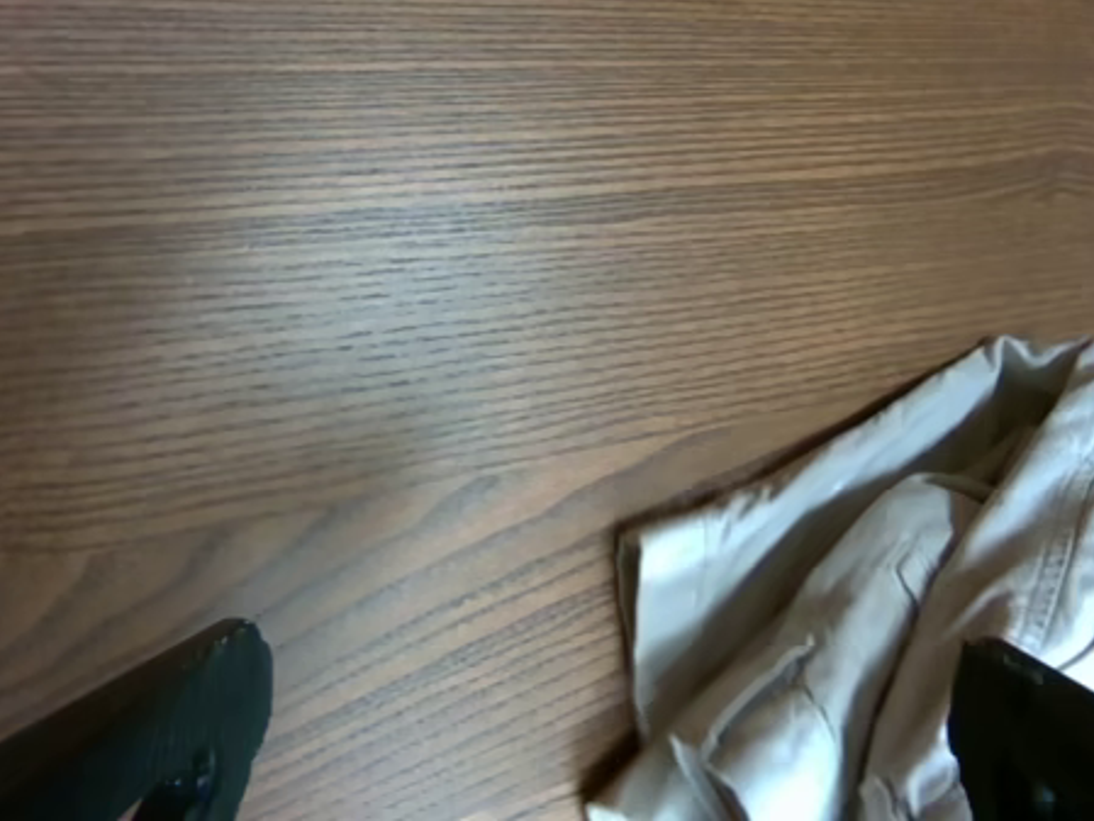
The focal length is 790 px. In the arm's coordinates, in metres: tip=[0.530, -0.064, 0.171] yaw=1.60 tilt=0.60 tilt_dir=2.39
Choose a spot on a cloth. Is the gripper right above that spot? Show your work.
Cloth: at (968, 525)
Spot straight below the gripper: (376, 464)
Gap right in the picture: about 0.245 m
Gap up in the picture: about -0.037 m
Picture right, in the arm's axes = (cos(yaw), sin(yaw)) = (cos(1.60), sin(1.60)) = (-0.029, 1.000)
Picture up, in the arm's axes = (-sin(yaw), cos(yaw)) = (-1.000, -0.029)
Move = gap right * picture right + gap up * picture up = 0.245 * (-0.029, 1.000) + (-0.037) * (-1.000, -0.029) = (0.030, 0.246) m
Target = tip + move = (0.530, -0.064) + (0.030, 0.246) = (0.560, 0.182) m
Length of the move = sqrt(0.030^2 + 0.246^2) = 0.248 m
Lined up (within 0.02 m)? 0.248 >= 0.02, so no
